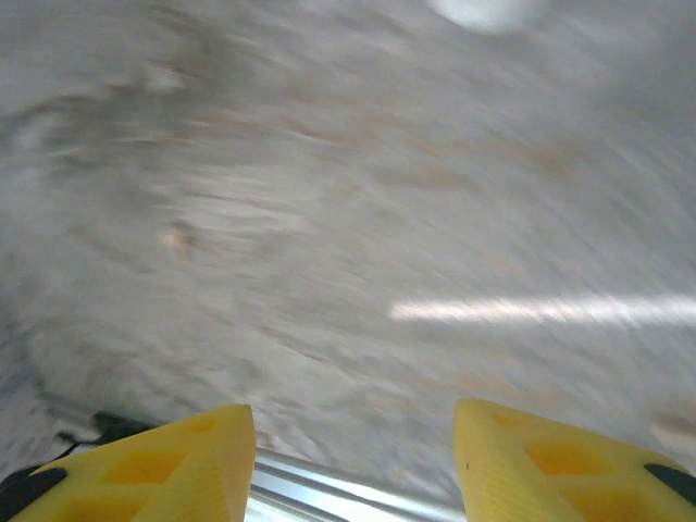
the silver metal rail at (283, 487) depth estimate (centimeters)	36.2
